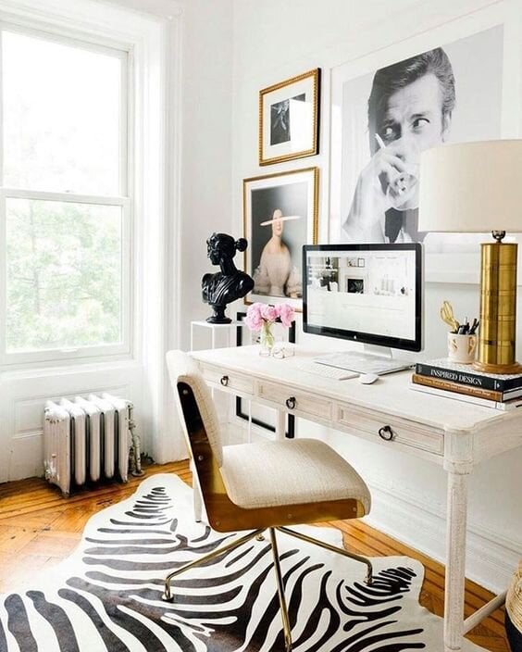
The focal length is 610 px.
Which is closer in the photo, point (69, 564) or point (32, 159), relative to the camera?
point (69, 564)

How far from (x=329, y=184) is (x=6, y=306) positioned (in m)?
1.83

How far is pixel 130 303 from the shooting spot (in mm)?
3691

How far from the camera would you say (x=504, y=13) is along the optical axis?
83.8 inches

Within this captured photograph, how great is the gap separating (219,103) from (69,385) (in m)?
1.85

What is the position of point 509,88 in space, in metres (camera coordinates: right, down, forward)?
(0.86, -0.83, 2.12)

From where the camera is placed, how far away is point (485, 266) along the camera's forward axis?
1.91m

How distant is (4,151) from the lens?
3227 millimetres

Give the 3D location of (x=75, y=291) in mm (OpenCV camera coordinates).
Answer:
(-1068, -200, 3498)

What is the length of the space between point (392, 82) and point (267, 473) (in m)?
1.69

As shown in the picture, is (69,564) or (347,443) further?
(347,443)

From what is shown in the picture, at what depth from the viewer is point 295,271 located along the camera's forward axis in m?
3.18

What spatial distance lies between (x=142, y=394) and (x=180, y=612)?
5.91 feet

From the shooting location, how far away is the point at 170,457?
3.57 meters

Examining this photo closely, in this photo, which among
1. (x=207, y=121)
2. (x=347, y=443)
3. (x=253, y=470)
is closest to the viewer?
(x=253, y=470)

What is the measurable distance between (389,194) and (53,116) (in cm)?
196

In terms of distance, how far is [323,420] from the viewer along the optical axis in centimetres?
206

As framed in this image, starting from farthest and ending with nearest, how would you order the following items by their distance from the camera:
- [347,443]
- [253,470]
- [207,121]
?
[207,121]
[347,443]
[253,470]

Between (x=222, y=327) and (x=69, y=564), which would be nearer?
(x=69, y=564)

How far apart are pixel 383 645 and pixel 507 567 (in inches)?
24.1

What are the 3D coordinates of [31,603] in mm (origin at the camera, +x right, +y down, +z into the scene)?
(-792, 958, 2102)

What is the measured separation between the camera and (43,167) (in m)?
3.36

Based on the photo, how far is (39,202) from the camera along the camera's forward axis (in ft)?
10.9
